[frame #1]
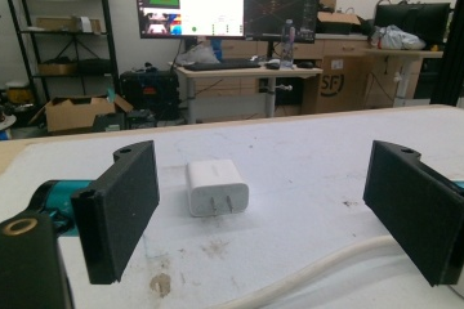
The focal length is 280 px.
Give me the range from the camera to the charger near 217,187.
Approx. 214 millimetres.
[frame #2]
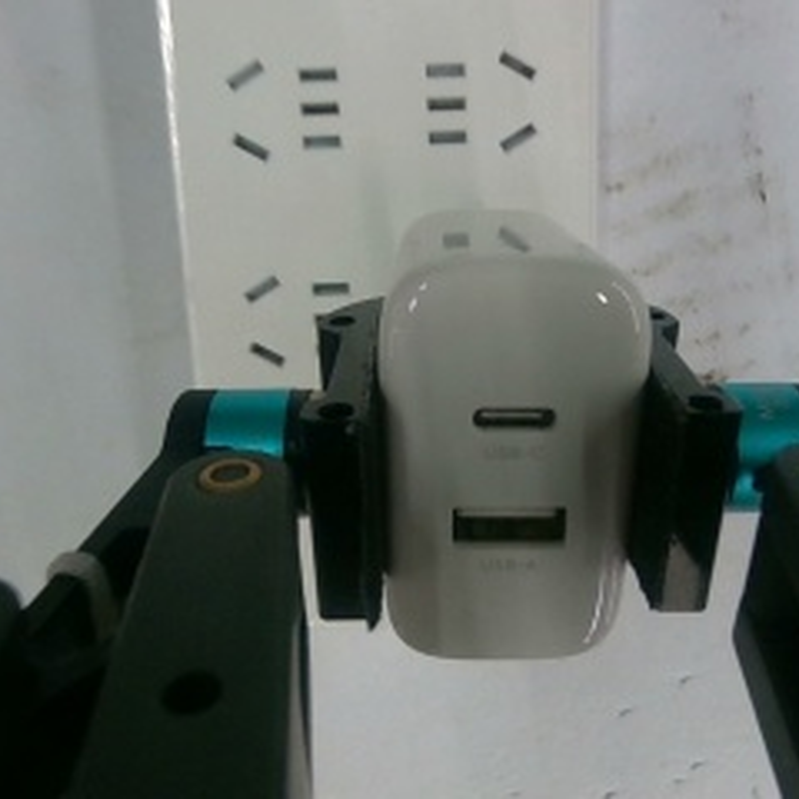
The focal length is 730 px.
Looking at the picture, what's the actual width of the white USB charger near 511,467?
Approx. 30 millimetres.
